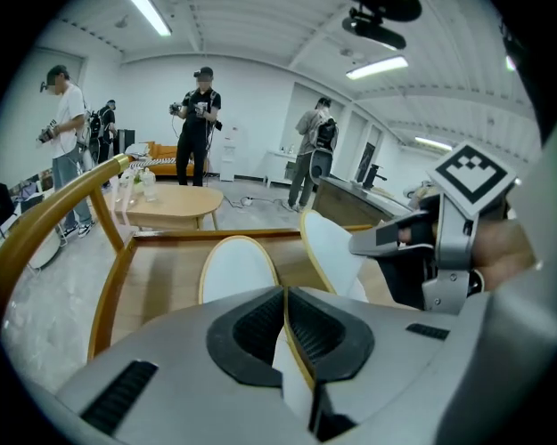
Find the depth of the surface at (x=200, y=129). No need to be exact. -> Along the camera's viewing axis, the surface at (x=200, y=129) is 1.2 metres out.
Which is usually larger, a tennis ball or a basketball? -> A basketball is usually larger than a tennis ball.
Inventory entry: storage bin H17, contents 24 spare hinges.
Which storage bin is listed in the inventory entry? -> H17
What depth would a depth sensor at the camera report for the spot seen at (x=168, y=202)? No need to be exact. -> The spot seen at (x=168, y=202) is at a depth of 0.7 metres.
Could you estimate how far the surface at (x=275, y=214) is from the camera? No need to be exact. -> From the viewpoint of this photo, the surface at (x=275, y=214) is 1.9 metres away.
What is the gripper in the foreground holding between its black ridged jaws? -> A thin white piece with a tan edge
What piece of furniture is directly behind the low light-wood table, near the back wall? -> An orange sofa
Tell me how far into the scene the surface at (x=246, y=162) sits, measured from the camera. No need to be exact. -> In camera coordinates, the surface at (x=246, y=162) has a depth of 2.9 metres.
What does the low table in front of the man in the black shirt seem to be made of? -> Light-coloured wood
